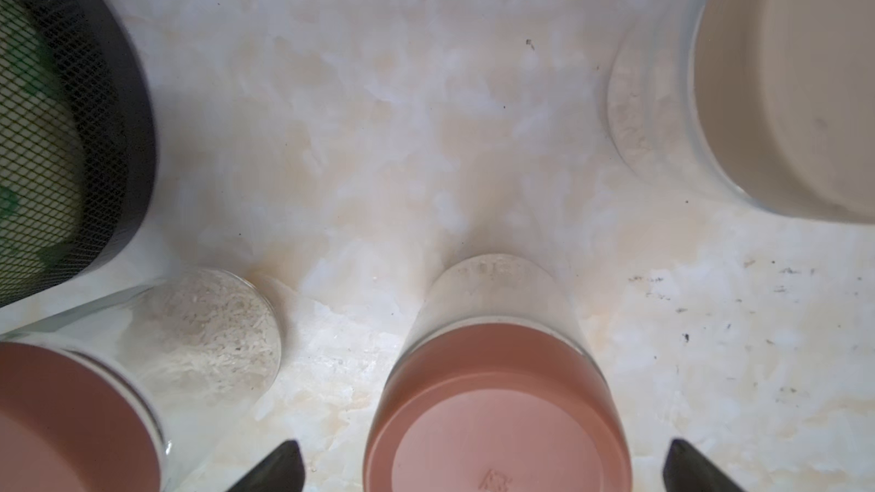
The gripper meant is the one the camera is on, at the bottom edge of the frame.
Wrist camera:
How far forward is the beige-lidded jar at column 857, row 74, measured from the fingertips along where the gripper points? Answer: ~2.7 cm
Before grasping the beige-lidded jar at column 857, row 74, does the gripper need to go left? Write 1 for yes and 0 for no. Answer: 0
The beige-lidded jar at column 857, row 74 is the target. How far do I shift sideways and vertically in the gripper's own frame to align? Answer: 8.2 cm right, then 8.6 cm up
